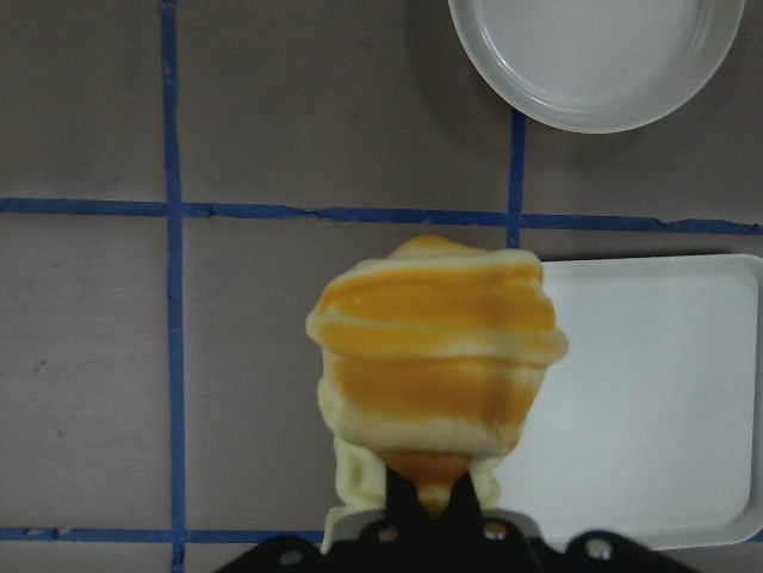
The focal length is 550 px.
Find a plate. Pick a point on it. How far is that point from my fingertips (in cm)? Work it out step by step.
Where the fingertips would meet: at (425, 490), depth ≈ 16.0 cm
Plate: at (587, 66), depth ≈ 37.8 cm
Ahead = object depth - fingertip depth = 37.8 - 16.0 = 21.8 cm
Right of the fingertips ≈ 12.6 cm
Down from the fingertips ≈ -20.9 cm
Straight-line distance = √(ahead² + right² + down²) = √(21.8² + 12.6² + (-20.9)²) = 32.7 cm
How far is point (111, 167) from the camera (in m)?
0.375
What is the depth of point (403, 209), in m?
0.388
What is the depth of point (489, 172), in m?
0.388
